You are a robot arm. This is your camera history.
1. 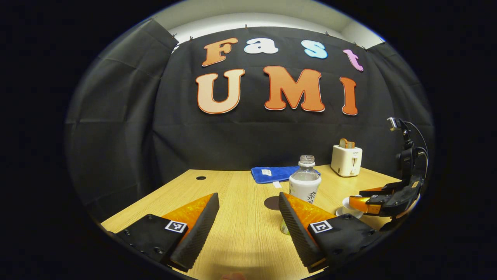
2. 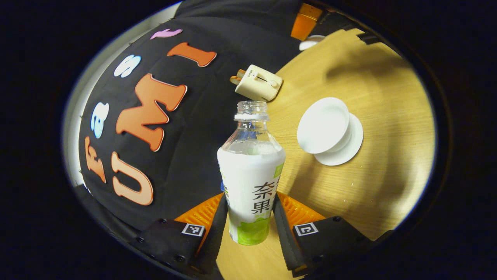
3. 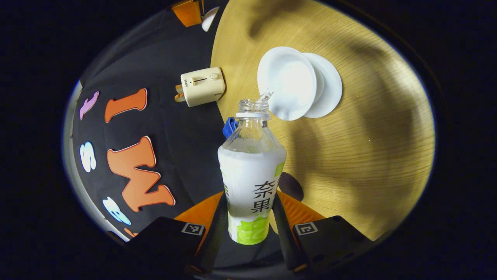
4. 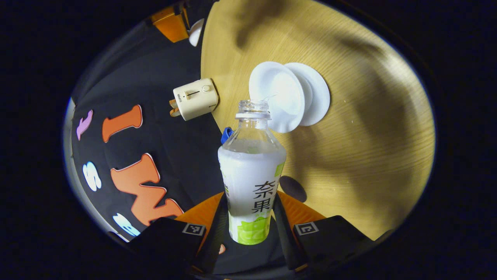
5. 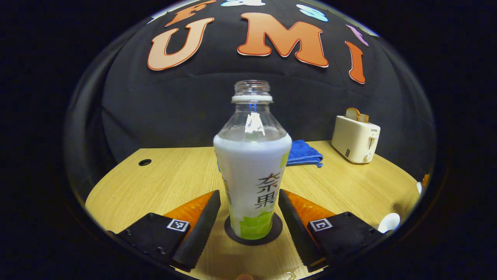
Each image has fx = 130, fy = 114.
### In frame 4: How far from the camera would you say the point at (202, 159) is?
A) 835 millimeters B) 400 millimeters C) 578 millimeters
C

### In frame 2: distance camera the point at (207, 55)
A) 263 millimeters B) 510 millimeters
B

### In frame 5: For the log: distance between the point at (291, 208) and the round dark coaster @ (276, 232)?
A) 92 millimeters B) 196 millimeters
A

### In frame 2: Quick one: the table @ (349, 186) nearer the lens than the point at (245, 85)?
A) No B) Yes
B

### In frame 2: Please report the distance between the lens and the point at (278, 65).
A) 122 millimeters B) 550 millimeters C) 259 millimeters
B

